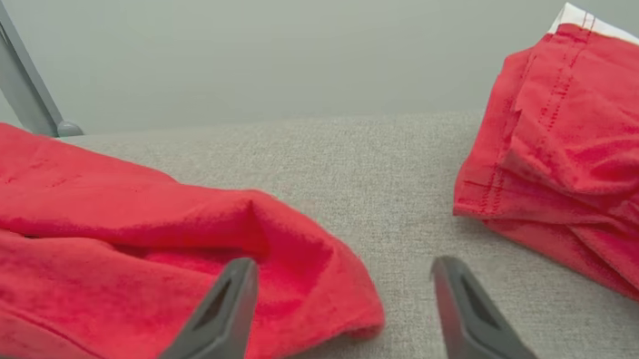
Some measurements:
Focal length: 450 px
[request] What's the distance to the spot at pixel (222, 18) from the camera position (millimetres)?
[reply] Looks like 611 mm.
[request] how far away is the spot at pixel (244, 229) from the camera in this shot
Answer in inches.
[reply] About 6.9 in.
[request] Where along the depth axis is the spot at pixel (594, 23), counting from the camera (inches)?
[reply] 9.6 in.
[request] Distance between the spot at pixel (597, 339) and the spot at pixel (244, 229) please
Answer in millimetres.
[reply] Close to 136 mm.
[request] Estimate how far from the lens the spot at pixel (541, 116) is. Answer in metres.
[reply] It's about 0.182 m away.
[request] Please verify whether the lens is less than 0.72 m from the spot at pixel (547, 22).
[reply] yep
